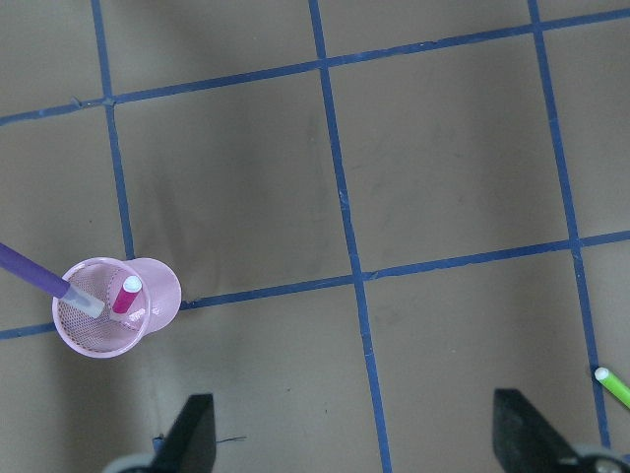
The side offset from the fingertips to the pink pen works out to 17.4 cm left.
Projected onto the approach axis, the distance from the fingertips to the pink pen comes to 23.9 cm.
